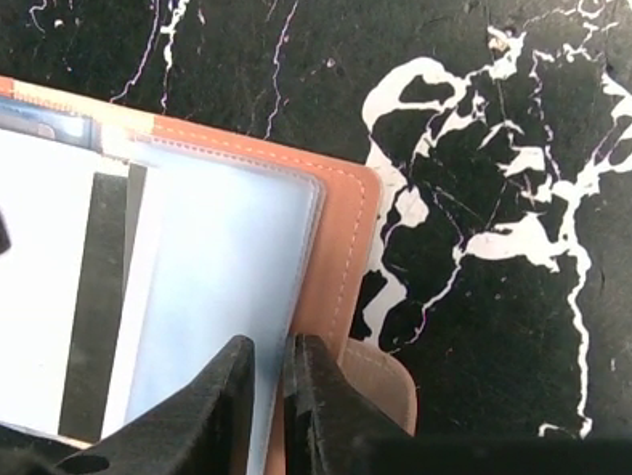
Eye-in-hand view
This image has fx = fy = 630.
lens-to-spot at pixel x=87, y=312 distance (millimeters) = 168
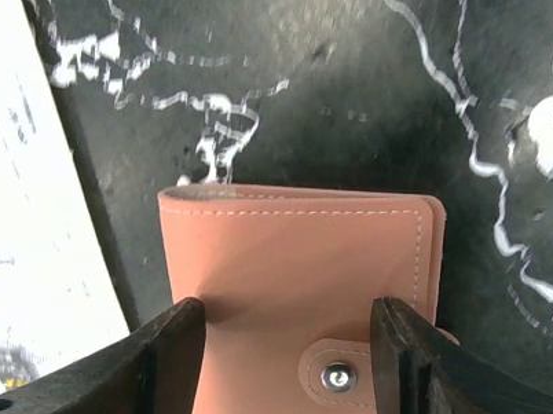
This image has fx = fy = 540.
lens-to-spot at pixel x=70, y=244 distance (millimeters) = 177
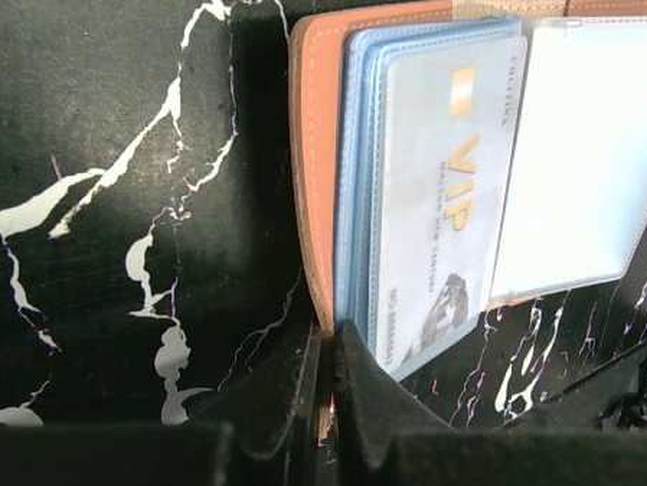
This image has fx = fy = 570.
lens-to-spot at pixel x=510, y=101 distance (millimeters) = 145
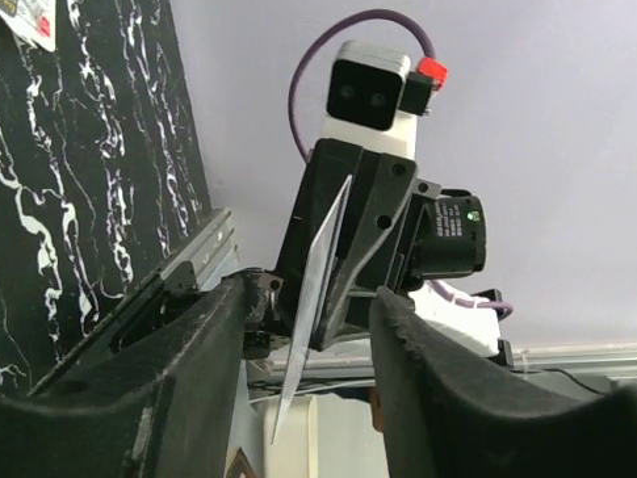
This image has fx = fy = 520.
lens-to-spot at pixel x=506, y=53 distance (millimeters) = 680
